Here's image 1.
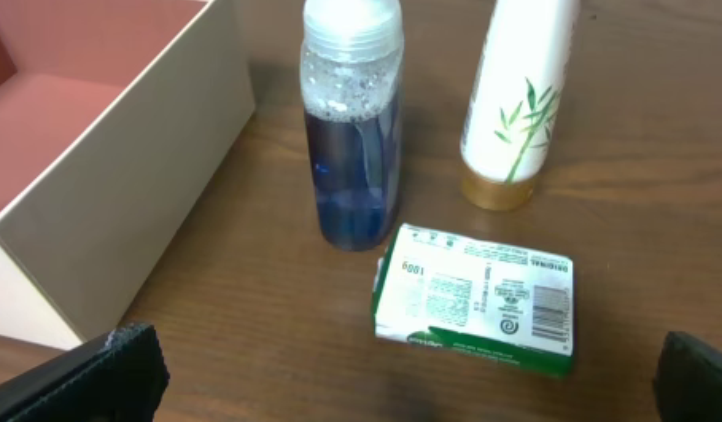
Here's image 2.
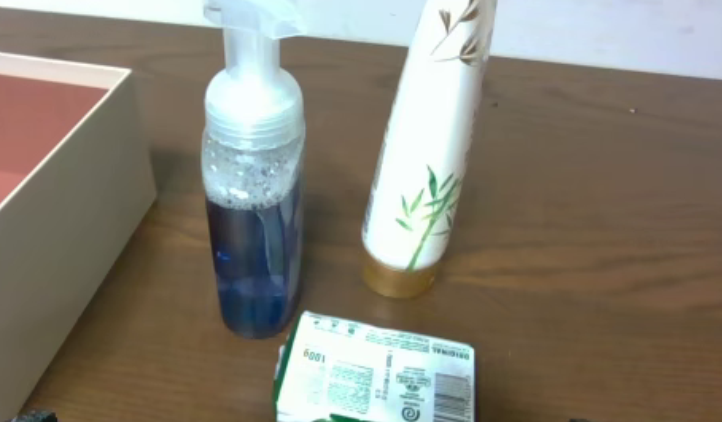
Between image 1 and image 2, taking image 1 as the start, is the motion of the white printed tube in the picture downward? yes
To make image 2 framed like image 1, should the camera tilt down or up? down
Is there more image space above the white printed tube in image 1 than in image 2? no
